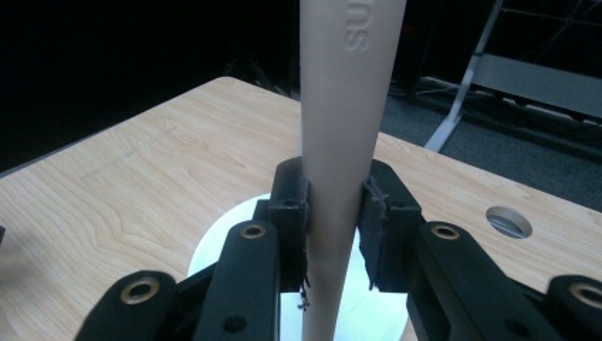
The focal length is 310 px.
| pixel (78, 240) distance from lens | 12.8 inches |
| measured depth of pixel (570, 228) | 14.2 inches |
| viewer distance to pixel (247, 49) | 56.2 inches |
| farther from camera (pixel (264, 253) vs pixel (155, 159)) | pixel (155, 159) |
